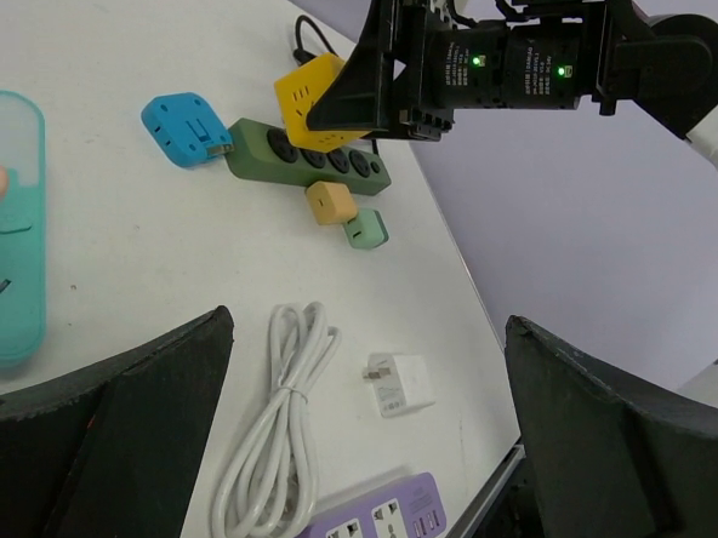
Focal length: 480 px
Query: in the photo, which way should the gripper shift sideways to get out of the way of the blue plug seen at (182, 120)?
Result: right
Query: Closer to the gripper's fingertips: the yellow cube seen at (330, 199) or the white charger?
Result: the white charger
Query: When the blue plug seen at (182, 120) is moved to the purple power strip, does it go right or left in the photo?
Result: right
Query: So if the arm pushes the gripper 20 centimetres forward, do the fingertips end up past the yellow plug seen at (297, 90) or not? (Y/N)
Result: N
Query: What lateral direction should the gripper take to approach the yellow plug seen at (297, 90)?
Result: left
